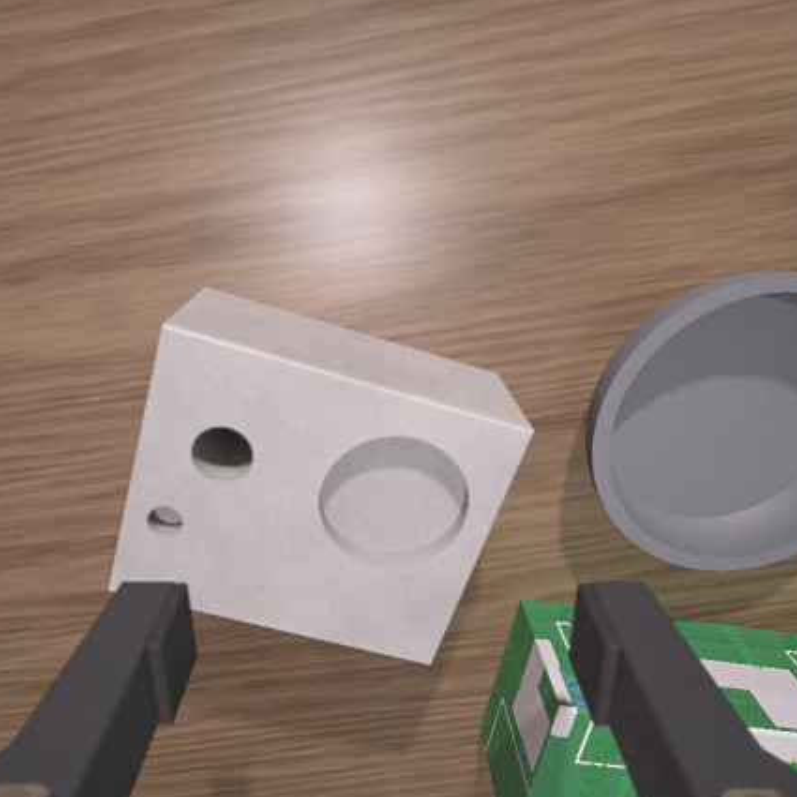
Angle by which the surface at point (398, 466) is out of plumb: 90 deg
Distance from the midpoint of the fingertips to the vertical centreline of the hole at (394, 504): 0.010m
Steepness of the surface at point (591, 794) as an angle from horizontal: 0 deg
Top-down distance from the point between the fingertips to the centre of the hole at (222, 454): 0.038m
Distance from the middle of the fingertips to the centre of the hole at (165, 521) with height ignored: 0.046m
